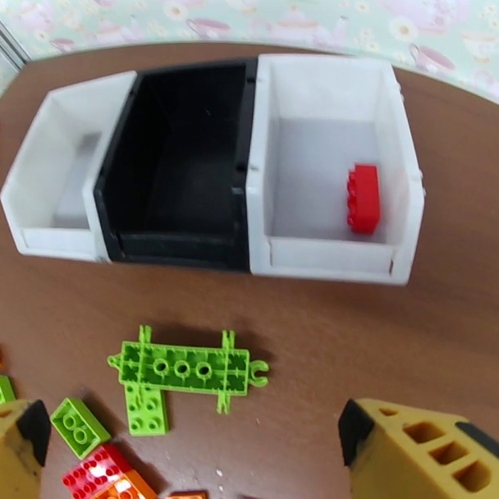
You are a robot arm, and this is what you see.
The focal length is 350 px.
What's the approach-axis offset to the lime green lego plate at (187, 369) from the fingertips, in m? Digits only.
0.122
Say whether the arm needs to shift left or right to align with the red lego at (364, 197).
right
wrist view, fingers at the red lego at (364, 197), up or down?
up
